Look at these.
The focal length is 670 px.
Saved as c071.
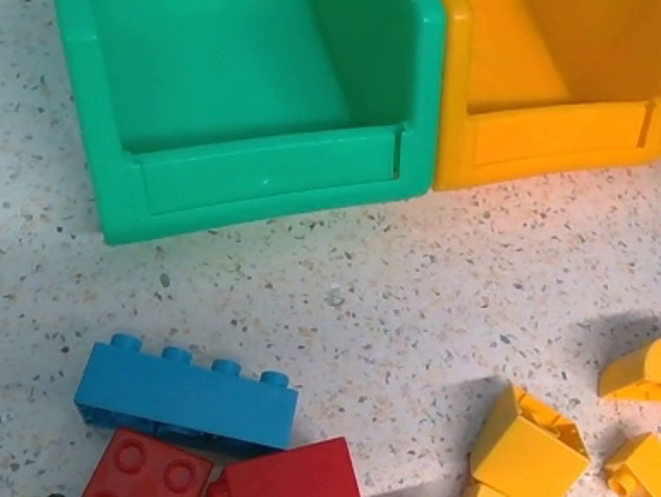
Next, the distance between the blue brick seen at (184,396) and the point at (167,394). It's about 0.5 cm.
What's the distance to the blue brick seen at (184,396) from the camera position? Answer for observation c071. Somewhere near 20.4 cm.
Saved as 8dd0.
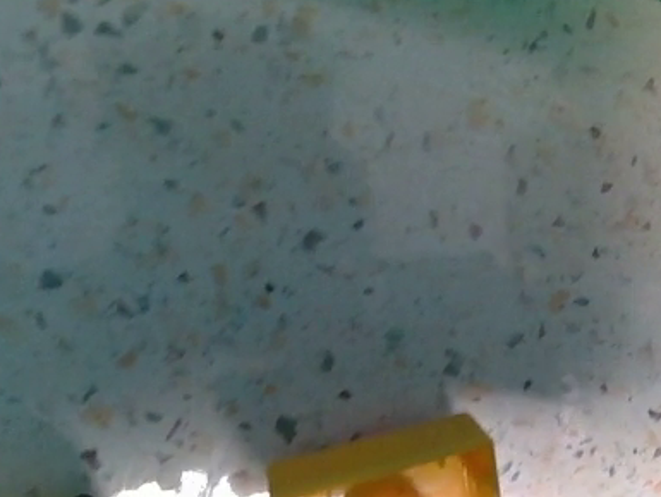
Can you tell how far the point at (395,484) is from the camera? Approximately 9.4 cm.
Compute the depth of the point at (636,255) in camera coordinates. Looks like 10.3 cm.
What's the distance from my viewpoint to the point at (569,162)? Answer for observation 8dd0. The depth is 9.9 cm.
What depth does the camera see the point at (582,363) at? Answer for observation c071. About 27.4 cm from the camera.
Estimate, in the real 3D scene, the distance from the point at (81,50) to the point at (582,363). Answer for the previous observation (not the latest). approx 21.9 cm
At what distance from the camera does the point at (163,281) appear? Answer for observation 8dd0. The camera is 9.3 cm from the point at (163,281).
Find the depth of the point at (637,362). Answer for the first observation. It's about 24.9 cm away.
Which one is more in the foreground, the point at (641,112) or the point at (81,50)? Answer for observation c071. That would be the point at (81,50).
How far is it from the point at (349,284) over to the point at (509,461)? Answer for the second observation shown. Close to 4.2 cm.
